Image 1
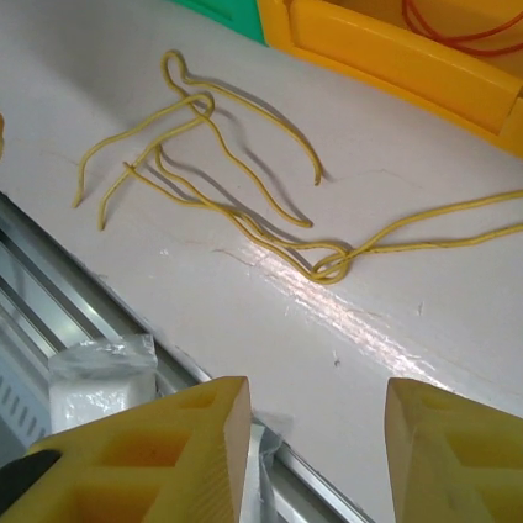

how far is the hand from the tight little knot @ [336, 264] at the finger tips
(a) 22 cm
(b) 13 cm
b
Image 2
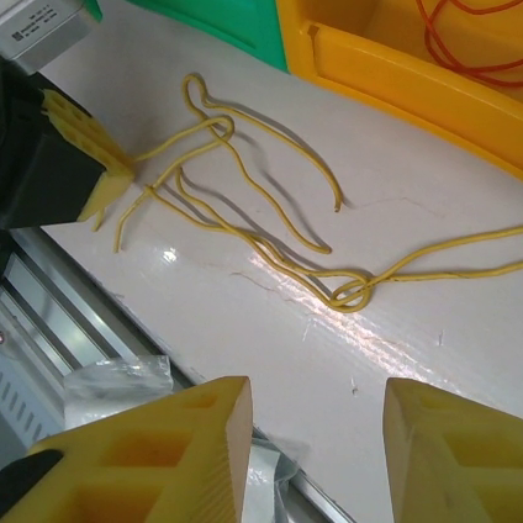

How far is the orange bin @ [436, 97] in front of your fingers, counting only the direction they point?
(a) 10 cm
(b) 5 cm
a
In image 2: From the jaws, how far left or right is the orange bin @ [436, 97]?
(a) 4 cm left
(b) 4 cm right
b
